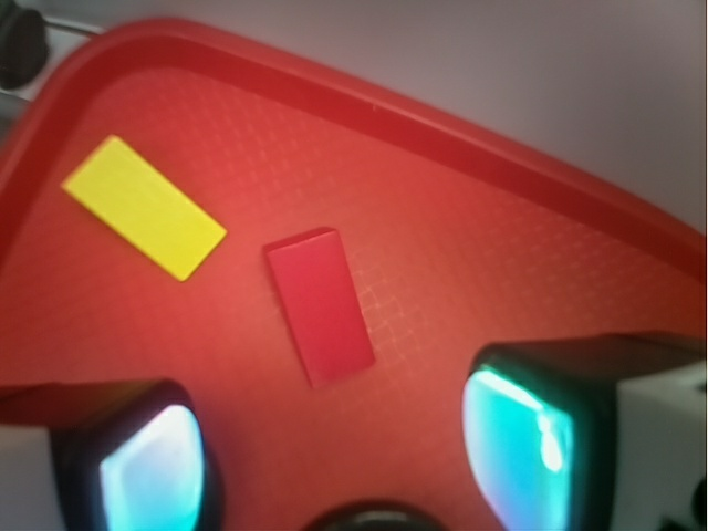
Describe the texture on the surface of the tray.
The tray has a fine, raised, woven-looking texture.
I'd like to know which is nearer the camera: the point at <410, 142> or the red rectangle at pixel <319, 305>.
The red rectangle at pixel <319, 305>.
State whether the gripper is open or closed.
The gripper is open, with a wide gap between its fingers.
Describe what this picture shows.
A yellow rectangular block and a red rectangular block lie on a red tray, with two gripper fingers with shiny bluish pads reaching in from the lower corners.
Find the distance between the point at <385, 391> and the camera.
Roughly 15.4 centimeters.
